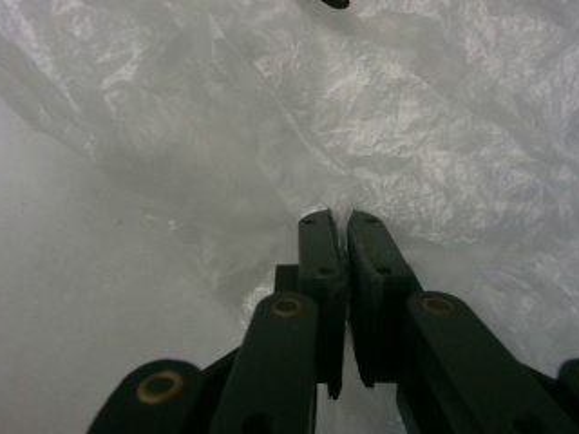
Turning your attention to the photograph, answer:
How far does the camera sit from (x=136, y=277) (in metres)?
0.122

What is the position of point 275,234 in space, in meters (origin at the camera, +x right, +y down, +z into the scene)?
(-0.003, 0.005, 0.105)

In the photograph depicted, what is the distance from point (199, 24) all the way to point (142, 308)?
3.33 inches

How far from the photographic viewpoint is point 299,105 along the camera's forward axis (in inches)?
4.27

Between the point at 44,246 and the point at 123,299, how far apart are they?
0.032m

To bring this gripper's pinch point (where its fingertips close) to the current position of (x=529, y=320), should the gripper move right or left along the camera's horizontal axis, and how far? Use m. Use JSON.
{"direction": "right", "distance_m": 0.045}

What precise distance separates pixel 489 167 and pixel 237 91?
7.0 cm

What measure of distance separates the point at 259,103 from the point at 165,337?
74 millimetres

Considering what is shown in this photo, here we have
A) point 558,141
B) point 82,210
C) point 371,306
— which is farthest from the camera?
point 82,210

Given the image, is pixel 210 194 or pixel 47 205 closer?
pixel 210 194

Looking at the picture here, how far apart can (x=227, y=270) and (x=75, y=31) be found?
81mm

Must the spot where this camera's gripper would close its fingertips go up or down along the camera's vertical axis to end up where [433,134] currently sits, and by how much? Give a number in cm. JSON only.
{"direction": "up", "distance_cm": 3.0}

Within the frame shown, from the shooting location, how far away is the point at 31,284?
0.413 ft

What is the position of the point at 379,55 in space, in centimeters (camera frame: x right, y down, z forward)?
(2.5, -4.5, 10.8)

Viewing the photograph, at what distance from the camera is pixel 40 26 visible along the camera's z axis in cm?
11.4

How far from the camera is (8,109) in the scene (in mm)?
135

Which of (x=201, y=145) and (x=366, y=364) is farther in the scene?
(x=201, y=145)

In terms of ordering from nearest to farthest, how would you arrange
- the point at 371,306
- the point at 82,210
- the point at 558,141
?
the point at 371,306 → the point at 558,141 → the point at 82,210

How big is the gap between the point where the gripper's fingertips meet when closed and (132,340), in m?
0.068

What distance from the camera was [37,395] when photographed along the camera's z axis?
0.396 ft

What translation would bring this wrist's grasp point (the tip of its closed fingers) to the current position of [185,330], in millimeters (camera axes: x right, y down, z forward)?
(-45, 26, 5)

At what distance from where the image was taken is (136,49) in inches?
4.32

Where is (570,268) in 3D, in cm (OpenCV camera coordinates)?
(7.1, 1.3, 9.6)

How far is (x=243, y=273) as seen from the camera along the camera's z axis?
0.100 metres

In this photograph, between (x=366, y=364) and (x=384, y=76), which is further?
(x=384, y=76)

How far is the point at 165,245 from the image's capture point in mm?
123
